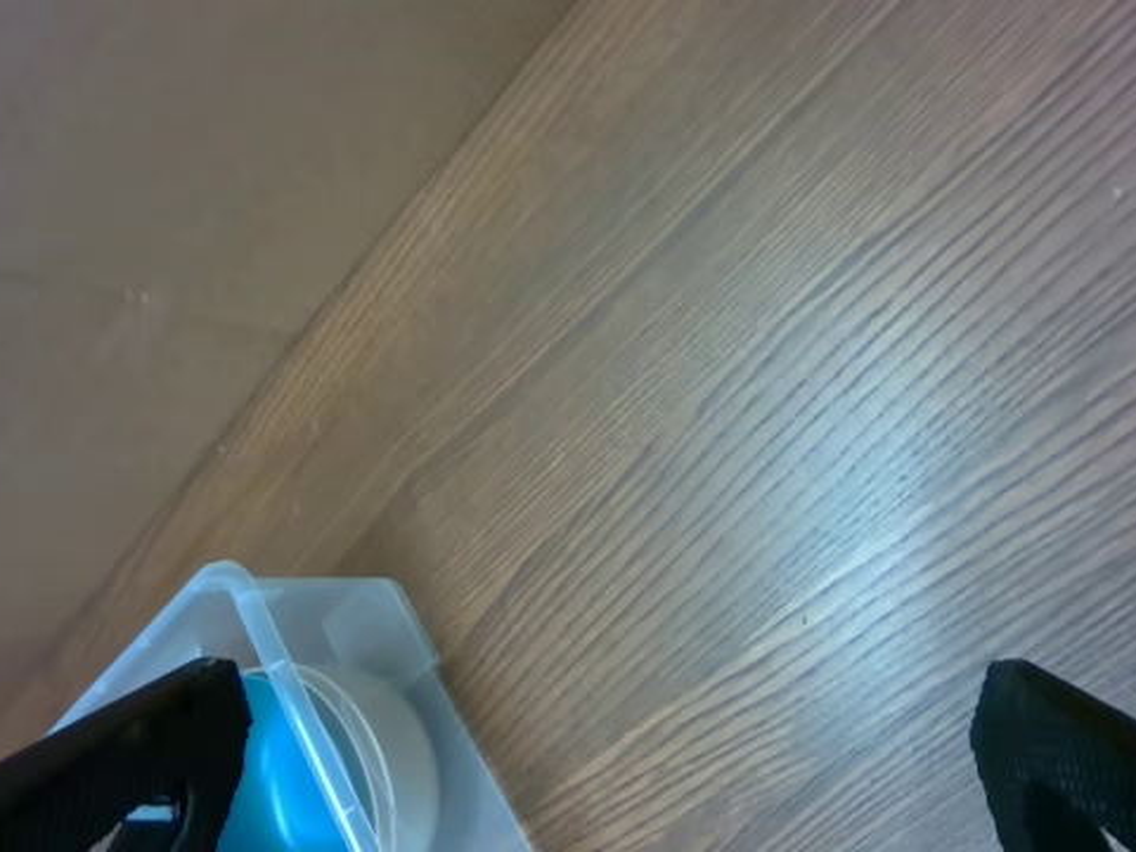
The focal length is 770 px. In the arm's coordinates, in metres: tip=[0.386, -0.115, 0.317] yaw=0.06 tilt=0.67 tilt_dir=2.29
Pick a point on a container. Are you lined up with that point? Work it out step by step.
Container: at (325, 637)
Going straight down, the gripper lands at: (883, 540)
Offset right in the picture: about -0.333 m
Offset up in the picture: about -0.071 m
Picture right, in the arm's axes = (cos(yaw), sin(yaw)) = (cos(0.06), sin(0.06)) = (0.998, 0.060)
Picture up, in the arm's axes = (-sin(yaw), cos(yaw)) = (-0.060, 0.998)
Move = offset right * picture right + offset up * picture up = -0.333 * (0.998, 0.060) + (-0.071) * (-0.060, 0.998) = (-0.328, -0.091) m
Goal = tip + move = (0.386, -0.115) + (-0.328, -0.091) = (0.058, -0.206) m
Distance to move = sqrt((-0.328)^2 + (-0.091)^2) = 0.340 m
Lined up (within 0.02 m)? 0.340 >= 0.02, so no
